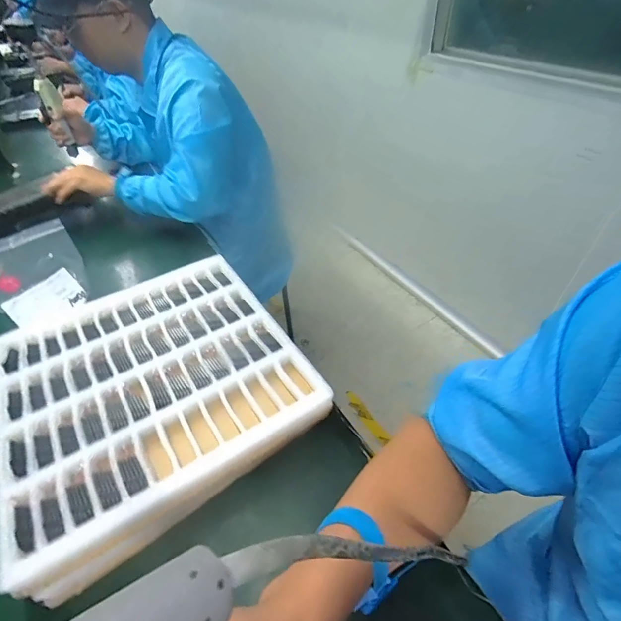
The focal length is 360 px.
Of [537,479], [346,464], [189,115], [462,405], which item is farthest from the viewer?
[189,115]

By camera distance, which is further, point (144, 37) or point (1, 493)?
point (144, 37)

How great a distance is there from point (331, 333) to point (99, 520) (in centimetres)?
118.9

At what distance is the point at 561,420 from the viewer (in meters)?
0.261

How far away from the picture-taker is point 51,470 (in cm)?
37.0

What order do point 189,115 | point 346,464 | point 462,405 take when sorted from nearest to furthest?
point 462,405 < point 346,464 < point 189,115

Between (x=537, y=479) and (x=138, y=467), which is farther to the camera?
(x=138, y=467)

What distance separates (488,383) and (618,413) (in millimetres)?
96

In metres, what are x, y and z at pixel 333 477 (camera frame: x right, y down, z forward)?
(0.026, 0.196, 0.422)

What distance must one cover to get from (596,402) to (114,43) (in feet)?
3.010

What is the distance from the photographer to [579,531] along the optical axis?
10.66 inches

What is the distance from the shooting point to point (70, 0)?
608 millimetres

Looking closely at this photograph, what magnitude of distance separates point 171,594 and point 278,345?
0.395 m

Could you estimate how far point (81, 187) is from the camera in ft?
2.424

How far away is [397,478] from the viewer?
0.331 m

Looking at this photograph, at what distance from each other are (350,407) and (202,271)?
0.853 meters

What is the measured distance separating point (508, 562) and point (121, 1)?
1068 millimetres

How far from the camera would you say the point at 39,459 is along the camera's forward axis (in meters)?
0.383

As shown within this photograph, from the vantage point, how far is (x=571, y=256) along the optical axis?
1.176 m

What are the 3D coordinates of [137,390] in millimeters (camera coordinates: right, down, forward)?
(-211, 97, 438)

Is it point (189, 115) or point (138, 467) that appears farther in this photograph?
point (189, 115)

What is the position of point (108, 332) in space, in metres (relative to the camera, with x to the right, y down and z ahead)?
(-0.282, 0.031, 0.504)

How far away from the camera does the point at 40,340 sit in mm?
494
